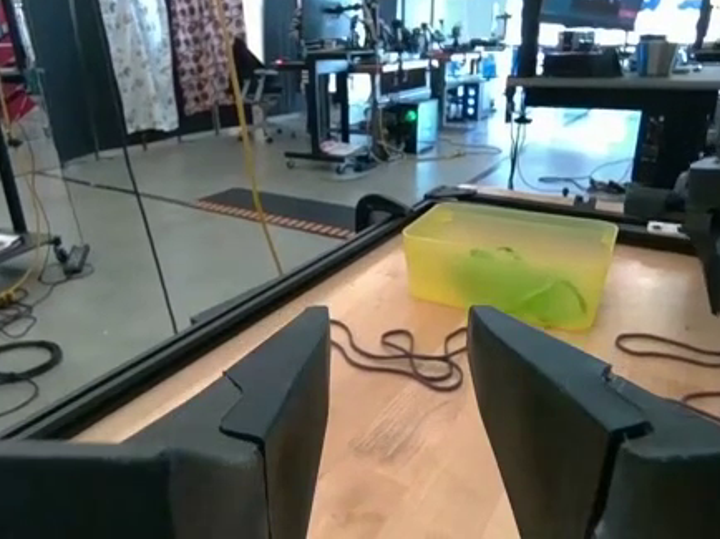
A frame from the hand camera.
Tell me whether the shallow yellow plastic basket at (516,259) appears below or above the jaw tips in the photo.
The shallow yellow plastic basket at (516,259) appears above the jaw tips in the photo.
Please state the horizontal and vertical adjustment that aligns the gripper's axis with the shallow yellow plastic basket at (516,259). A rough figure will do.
It's 13 centimetres right and 11 centimetres down.
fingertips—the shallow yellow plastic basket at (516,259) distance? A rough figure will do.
I estimate 38 centimetres.
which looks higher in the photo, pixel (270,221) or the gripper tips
In the photo, pixel (270,221) appears higher than the gripper tips.
